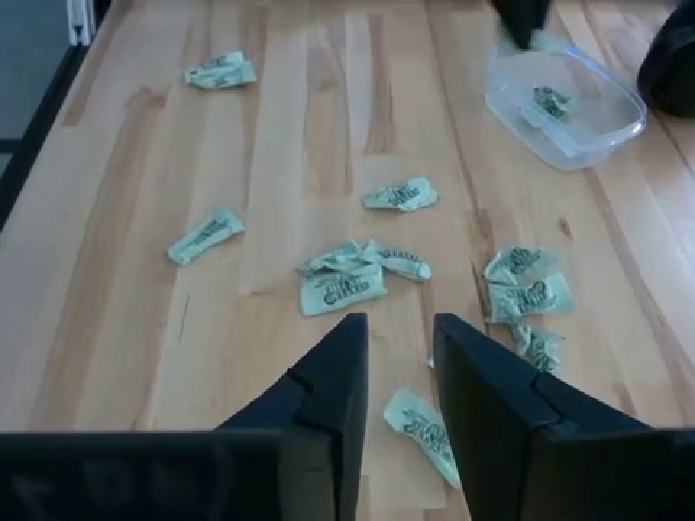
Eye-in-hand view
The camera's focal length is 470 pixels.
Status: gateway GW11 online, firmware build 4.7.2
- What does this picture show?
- A view past two dark gripper fingers of small pale green packets with dark lettering scattered on a surface, with a clear container holding another one near the top right.
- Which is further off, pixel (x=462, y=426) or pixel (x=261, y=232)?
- pixel (x=261, y=232)
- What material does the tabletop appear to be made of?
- Light-coloured wood
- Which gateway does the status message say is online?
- GW11
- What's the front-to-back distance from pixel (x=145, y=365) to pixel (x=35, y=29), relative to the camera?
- about 170.3 centimetres
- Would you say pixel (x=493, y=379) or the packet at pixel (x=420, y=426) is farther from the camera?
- the packet at pixel (x=420, y=426)
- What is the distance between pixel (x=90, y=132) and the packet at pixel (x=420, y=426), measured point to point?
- about 38.4 centimetres
